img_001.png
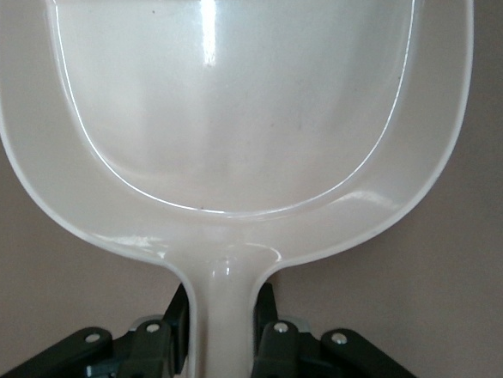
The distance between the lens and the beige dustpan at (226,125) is 20.5 centimeters.
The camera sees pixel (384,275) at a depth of 20.9 centimeters.
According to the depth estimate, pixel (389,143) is 19.2 centimeters from the camera.
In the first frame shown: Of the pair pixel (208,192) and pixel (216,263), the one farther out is pixel (208,192).
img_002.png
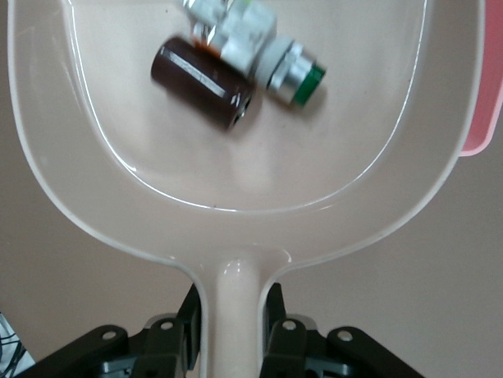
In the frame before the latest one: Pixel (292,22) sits 20.0 centimeters from the camera.
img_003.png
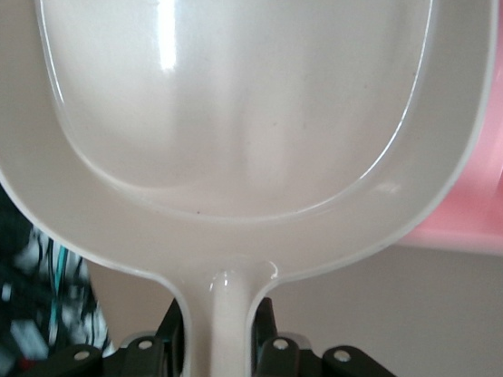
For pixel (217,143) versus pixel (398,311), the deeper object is pixel (398,311).
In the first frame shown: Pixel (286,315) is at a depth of 21.4 centimeters.
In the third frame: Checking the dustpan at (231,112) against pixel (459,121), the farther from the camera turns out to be the dustpan at (231,112).
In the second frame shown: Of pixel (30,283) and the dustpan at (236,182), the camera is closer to the dustpan at (236,182).
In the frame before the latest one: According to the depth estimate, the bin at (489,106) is 19.2 centimeters from the camera.
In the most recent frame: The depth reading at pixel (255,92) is 20.8 centimeters.
